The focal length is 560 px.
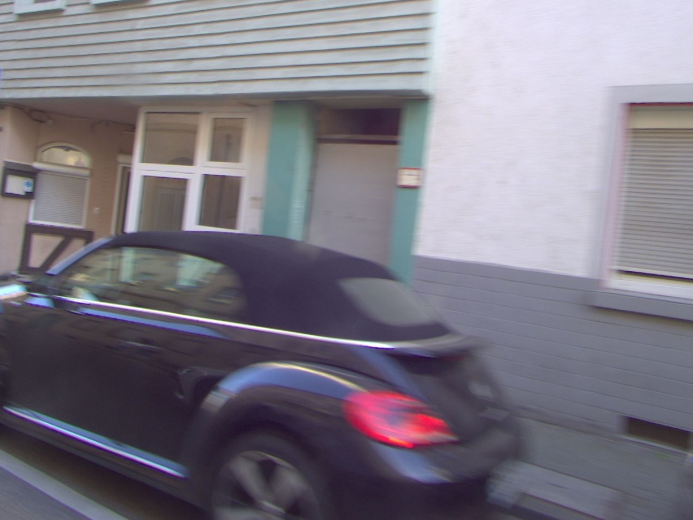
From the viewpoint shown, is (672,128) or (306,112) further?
(306,112)

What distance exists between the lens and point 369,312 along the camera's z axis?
11.4ft

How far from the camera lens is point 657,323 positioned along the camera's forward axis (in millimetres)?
4632

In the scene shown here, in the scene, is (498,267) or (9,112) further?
(9,112)

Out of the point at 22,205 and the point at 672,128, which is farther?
the point at 22,205

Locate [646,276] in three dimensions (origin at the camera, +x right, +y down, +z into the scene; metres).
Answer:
(2.69, 0.14, 4.88)

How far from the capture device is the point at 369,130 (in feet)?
28.4

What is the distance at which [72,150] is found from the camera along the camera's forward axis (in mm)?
10343

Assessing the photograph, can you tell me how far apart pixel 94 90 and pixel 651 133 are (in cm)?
734

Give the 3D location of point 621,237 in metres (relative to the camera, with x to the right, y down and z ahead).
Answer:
(2.53, -0.20, 5.01)

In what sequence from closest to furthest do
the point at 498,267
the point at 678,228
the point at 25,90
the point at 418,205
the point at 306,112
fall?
the point at 678,228 < the point at 498,267 < the point at 418,205 < the point at 306,112 < the point at 25,90

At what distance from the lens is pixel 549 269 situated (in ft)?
16.9

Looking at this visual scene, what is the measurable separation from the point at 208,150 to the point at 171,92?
2.77 feet

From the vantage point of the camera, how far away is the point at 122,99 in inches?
312

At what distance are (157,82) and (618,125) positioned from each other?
5.80 metres

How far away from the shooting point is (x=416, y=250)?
5.91 m

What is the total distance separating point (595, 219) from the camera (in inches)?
195

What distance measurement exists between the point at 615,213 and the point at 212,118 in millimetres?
5340

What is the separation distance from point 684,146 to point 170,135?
2125 centimetres

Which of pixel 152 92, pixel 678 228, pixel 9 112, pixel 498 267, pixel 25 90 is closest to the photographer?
pixel 678 228

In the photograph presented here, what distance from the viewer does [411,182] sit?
233 inches

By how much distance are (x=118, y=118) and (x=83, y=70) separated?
1234 millimetres

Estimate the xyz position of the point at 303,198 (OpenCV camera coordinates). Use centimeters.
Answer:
(-52, -72, 685)
